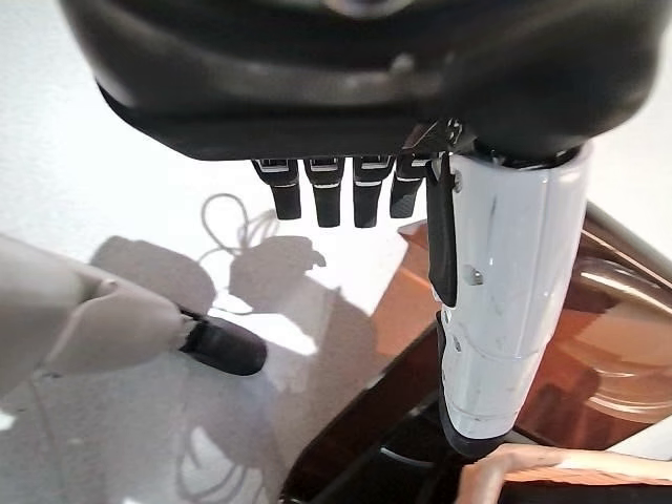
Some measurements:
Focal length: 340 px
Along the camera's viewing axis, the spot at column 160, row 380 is 460 mm out.
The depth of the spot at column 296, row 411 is 496 mm.
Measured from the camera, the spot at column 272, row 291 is 527 mm away.
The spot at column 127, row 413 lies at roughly 443 mm from the camera.
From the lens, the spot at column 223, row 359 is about 449 mm away.
